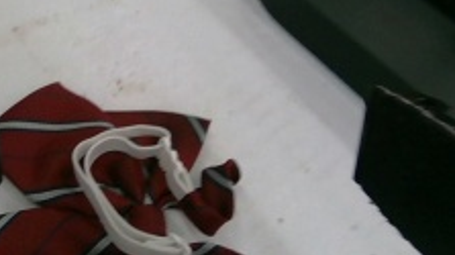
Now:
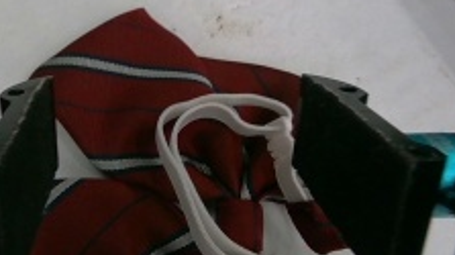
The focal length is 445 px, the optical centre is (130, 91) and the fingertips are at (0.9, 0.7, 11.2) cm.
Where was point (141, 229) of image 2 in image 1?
[71, 241]
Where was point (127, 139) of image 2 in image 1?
[53, 175]
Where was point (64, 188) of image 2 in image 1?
[6, 220]
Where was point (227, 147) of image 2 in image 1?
[131, 171]
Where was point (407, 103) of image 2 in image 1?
[268, 123]
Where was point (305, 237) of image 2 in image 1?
[198, 226]
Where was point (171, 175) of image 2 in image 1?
[87, 193]
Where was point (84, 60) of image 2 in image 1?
[15, 123]
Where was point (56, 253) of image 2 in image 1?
out of view
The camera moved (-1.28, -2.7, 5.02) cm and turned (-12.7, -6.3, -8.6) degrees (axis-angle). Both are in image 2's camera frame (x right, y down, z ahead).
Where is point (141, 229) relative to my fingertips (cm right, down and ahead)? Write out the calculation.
In image 1: (71, 241)
Lens distortion: small
With the camera's turn undone = (71, 241) rotated by (12.7, 6.3, 8.6) degrees = (108, 130)
Disparity in y = 130 - 229 = -99 px
Pixels from centre = 130 - 91 = 39 px
Depth = (focal length * move down - pixels from centre * move ahead) / disparity = (445 * (-2.7) - 39 * 5.02) / (-99) = (-1201.5 - 195.78) / (-99) = -1397.28 / (-99) = 14.1 cm
Right of the camera = (x - centre x) * depth / focal length = (141 - 130) * 14.1 / 445 = 0.3 cm
Down from the camera = (y - centre y) * depth / focal length = (229 - 91) * 14.1 / 445 = 4.4 cm
Offset = (right, down, depth) - fingertips = (0.3, 4.4, 14.1) - (0.9, 0.7, 11.2) = (-0.6, 3.7, 2.9) cm
Would the fingertips close on that exact spot? no
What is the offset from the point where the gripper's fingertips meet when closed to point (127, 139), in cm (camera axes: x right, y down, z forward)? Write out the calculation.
In image 1: (53, 175)
Lens distortion: small
With the camera's turn undone = (53, 175) rotated by (12.7, 6.3, 8.6) degrees = (99, 67)
Disparity in y = 67 - 139 = -72 px
Pixels from centre = 67 - 91 = -24 px
Depth = (focal length * move down - pixels from centre * move ahead) / disparity = (445 * (-2.7) - (-24) * 5.02) / (-72) = (-1201.5 - (-120.48)) / (-72) = -1081.02 / (-72) = 15.0 cm
Right of the camera = (x - centre x) * depth / focal length = (127 - 130) * 15.0 / 445 = -0.1 cm
Down from the camera = (y - centre y) * depth / focal length = (139 - 91) * 15.0 / 445 = 1.6 cm
Offset = (right, down, depth) - fingertips = (-0.1, 1.6, 15.0) - (0.9, 0.7, 11.2) = (-1.0, 0.9, 3.8) cm
Would the fingertips close on that exact spot? no
